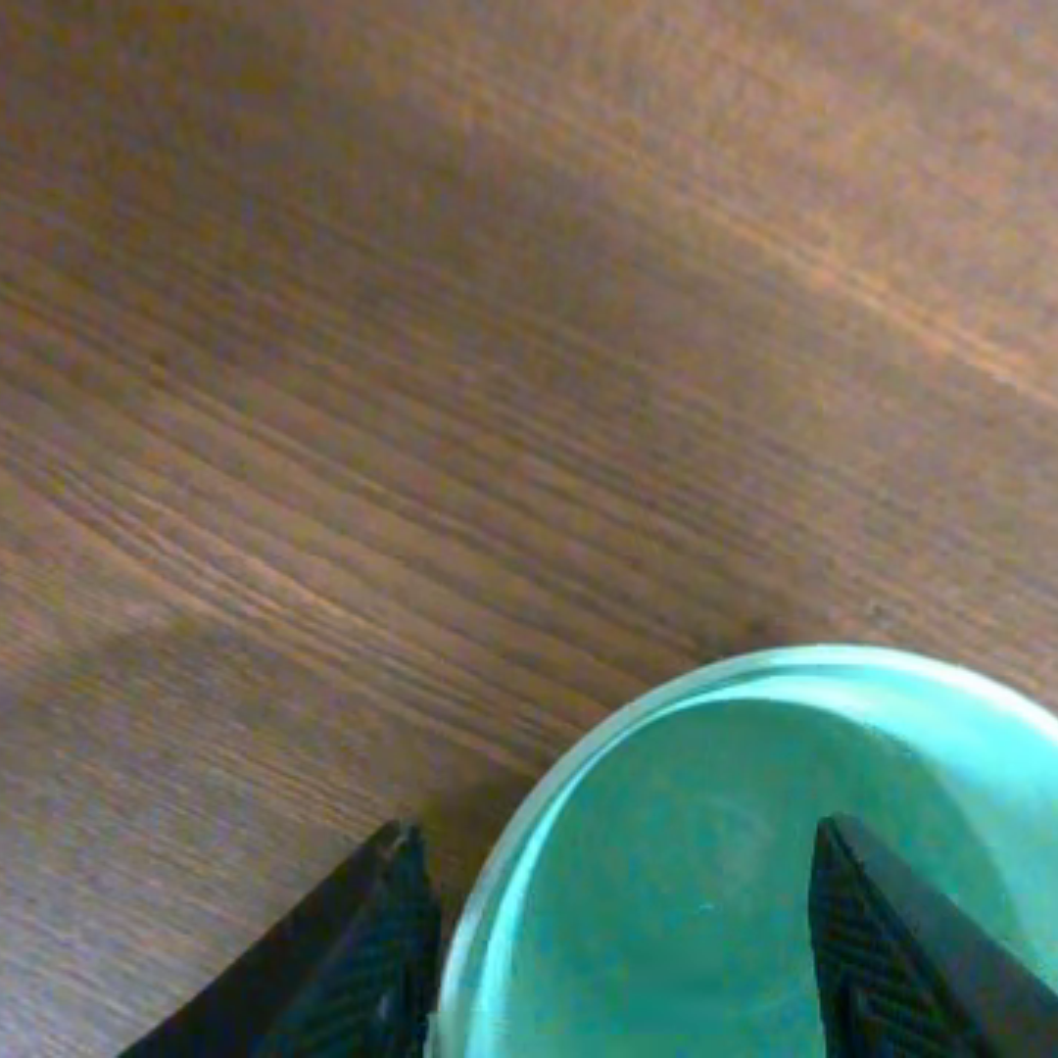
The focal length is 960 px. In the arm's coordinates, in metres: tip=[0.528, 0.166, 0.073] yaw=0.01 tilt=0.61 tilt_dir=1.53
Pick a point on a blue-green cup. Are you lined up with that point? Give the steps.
Blue-green cup: at (633, 944)
Going straight down, the gripper lands at: (610, 786)
Offset right in the picture ≈ 0.004 m
Offset up in the picture ≈ -0.027 m
Picture right, in the arm's axes = (cos(yaw), sin(yaw)) = (cos(0.01), sin(0.01)) = (1.000, 0.010)
Picture up, in the arm's axes = (-sin(yaw), cos(yaw)) = (-0.010, 1.000)
Move = offset right × picture right + offset up × picture up = 0.004 × (1.000, 0.010) + (-0.027) × (-0.010, 1.000) = (0.004, -0.027) m
New position = tip + move = (0.528, 0.166) + (0.004, -0.027) = (0.532, 0.139) m
Length of the move = √(0.004² + (-0.027)²) = 0.027 m
Lined up (within 0.02 m)? 0.027 ≥ 0.02, so no
